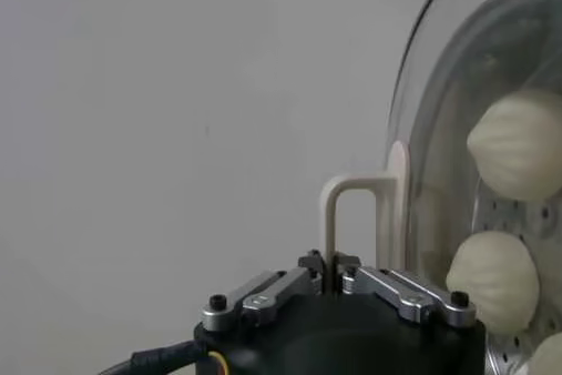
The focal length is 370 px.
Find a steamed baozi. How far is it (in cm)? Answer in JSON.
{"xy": [524, 134], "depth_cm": 22.4}
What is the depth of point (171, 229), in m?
0.523
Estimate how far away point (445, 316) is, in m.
0.158
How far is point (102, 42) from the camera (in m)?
0.550
